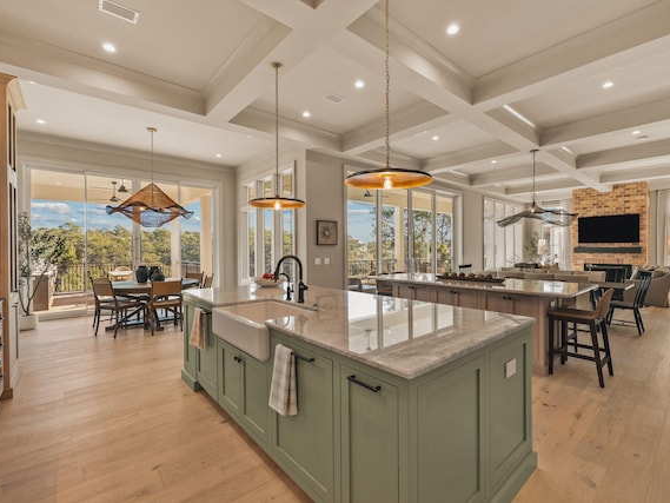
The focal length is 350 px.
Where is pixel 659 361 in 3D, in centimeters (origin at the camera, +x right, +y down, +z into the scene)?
(369, 124, 375)

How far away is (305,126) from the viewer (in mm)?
5552

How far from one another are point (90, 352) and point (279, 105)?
4.01 metres

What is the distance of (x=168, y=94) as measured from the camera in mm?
4184

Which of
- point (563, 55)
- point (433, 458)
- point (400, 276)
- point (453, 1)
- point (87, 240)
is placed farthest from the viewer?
point (87, 240)

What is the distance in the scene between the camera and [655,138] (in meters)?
5.84

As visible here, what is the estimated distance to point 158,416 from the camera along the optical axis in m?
2.79

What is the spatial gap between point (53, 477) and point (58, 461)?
0.18 meters

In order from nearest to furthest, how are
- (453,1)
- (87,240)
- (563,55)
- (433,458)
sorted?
(433,458) → (453,1) → (563,55) → (87,240)

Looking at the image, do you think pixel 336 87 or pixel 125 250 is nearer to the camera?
pixel 336 87

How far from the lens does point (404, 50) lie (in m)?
3.13

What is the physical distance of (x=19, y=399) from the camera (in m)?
3.13

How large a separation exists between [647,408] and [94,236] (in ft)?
27.9

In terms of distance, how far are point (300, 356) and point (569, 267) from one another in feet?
43.5

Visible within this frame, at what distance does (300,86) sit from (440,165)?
166 inches

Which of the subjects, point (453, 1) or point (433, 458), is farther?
point (453, 1)

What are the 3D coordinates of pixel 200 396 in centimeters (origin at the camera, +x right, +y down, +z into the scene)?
(-118, 128, 312)

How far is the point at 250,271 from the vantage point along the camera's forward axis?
815 cm

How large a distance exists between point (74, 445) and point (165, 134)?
16.6 ft

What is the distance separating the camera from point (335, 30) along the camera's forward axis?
2.65 metres

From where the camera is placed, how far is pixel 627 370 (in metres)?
3.50

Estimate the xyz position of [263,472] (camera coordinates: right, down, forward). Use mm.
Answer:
(-422, 1314, 2072)
